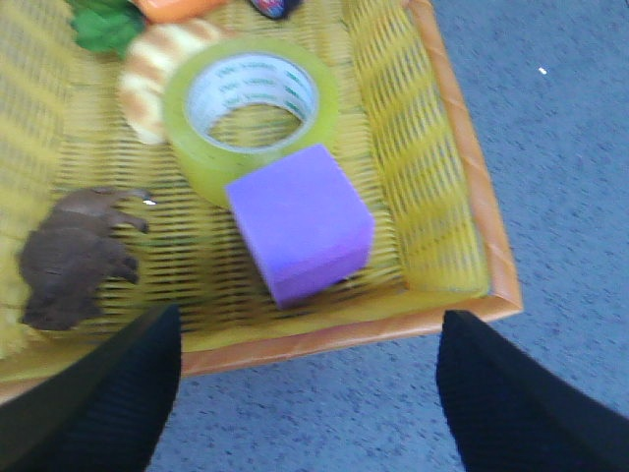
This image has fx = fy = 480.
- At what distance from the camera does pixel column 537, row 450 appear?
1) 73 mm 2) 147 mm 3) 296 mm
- 1)
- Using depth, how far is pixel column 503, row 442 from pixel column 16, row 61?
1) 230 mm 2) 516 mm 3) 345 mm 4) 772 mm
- 3)
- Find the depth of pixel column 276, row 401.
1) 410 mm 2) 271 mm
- 2)
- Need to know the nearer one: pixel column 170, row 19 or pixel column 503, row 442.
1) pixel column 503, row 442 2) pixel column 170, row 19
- 1)
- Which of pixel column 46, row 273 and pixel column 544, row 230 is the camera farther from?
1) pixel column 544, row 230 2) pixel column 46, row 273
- 1)
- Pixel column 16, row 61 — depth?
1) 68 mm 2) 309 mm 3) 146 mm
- 2)
